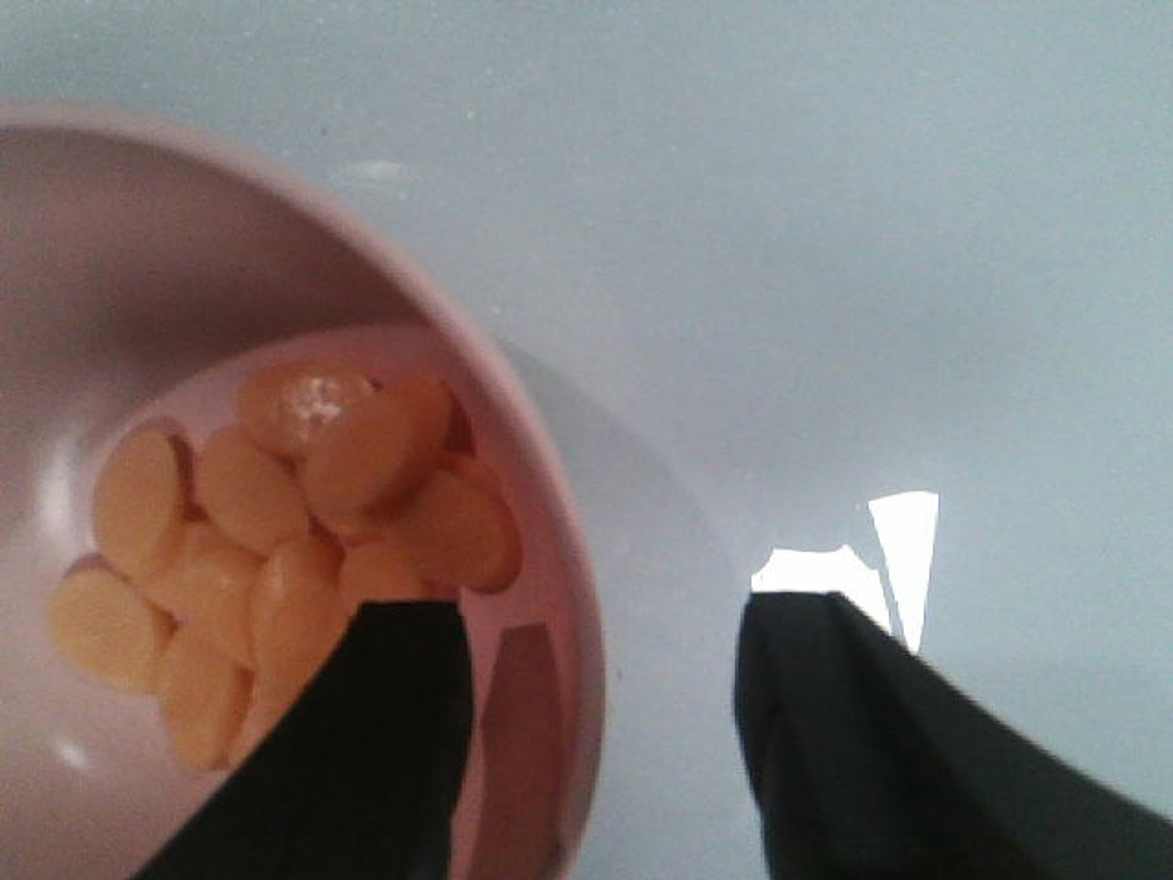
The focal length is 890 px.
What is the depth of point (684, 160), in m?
0.155
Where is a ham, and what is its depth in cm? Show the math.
Location: (275, 532)
Edges: (204, 451), (288, 535)
Apparent size = sqrt((288 - 204)**2 + (535 - 451)**2) = 119 px
True size ~ 2.1 cm
Distance from the camera = focal length * true size / apparent size = 890 * 2.1 / 119 = 15.7 cm
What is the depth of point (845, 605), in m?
0.113
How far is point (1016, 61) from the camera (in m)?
0.148
